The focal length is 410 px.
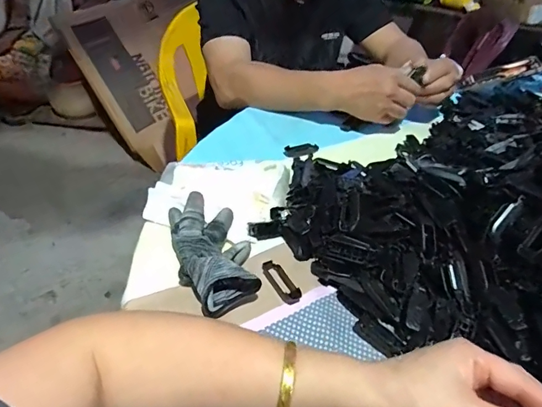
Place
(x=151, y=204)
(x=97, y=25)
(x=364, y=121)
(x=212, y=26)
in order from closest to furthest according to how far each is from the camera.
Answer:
(x=151, y=204) → (x=364, y=121) → (x=212, y=26) → (x=97, y=25)

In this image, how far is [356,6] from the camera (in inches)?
40.72

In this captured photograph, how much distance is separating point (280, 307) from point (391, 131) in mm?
445

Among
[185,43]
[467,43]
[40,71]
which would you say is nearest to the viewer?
[185,43]

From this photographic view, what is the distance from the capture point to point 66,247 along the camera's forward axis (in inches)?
63.87

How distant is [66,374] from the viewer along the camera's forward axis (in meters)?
0.271

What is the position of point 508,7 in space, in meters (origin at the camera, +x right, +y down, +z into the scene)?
(1.011, -0.835, 1.769)

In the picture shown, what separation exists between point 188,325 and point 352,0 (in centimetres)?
97.5

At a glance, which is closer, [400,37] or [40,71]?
[400,37]

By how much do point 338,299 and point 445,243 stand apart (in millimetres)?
120

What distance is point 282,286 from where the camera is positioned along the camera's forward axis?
1.395ft

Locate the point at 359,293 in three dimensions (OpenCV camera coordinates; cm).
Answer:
(8.8, 9.0, 41.1)

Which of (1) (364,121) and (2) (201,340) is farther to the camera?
(1) (364,121)

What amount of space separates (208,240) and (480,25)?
186.9 centimetres

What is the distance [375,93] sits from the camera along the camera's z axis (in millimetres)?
652

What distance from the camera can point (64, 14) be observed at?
204.6cm

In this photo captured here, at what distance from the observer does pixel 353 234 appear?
1.404ft

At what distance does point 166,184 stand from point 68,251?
1.315 metres

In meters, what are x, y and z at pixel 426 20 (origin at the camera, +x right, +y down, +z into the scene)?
(0.730, -0.855, 1.942)

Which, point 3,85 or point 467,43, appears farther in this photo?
point 3,85

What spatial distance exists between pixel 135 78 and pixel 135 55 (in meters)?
0.120

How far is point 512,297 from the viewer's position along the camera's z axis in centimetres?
37.7

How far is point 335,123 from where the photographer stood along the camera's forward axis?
2.382 ft
